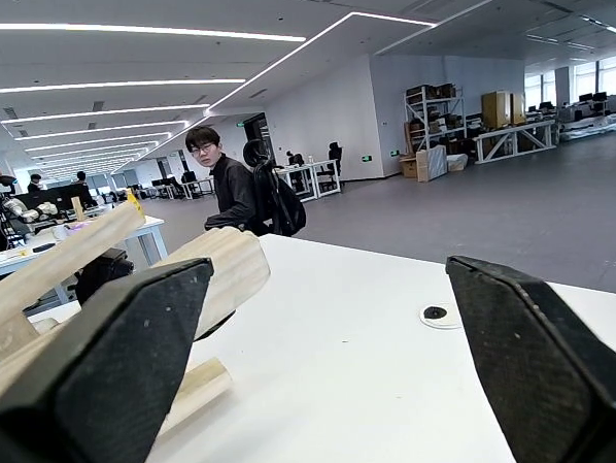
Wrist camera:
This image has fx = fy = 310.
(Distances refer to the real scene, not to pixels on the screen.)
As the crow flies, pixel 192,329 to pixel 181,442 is 26 centimeters.
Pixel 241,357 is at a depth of 38 centimeters.
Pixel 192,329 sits 9 centimeters from the camera.
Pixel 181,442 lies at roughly 27 centimeters from the camera.
